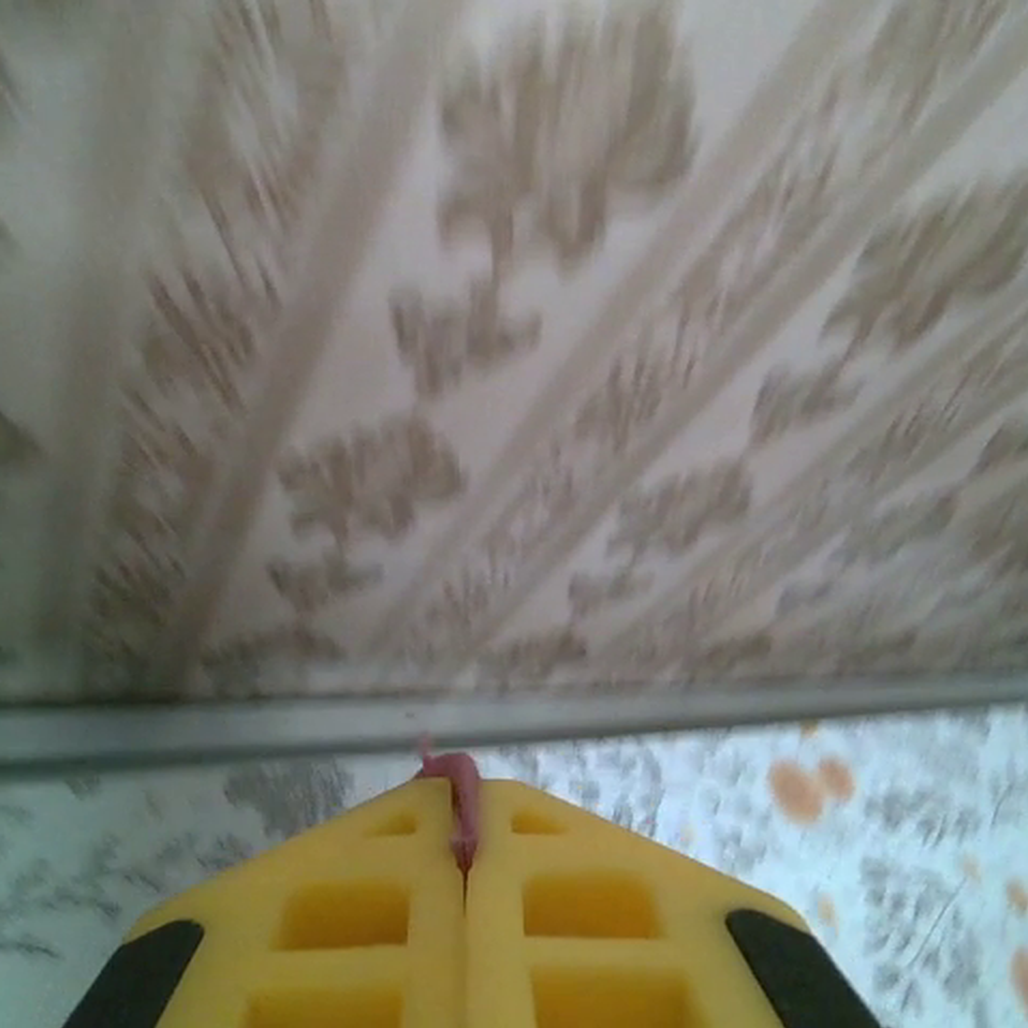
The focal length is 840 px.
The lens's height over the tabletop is 15 inches.
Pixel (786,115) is 13 inches above the tabletop.
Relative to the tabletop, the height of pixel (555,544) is 5 inches.
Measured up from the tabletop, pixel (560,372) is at 9 inches.
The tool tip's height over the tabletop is 11 inches.
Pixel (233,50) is 12 inches above the tabletop.
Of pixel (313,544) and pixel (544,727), pixel (544,727) is lower.
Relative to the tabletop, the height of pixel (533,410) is 8 inches.
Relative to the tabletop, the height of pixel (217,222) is 10 inches.
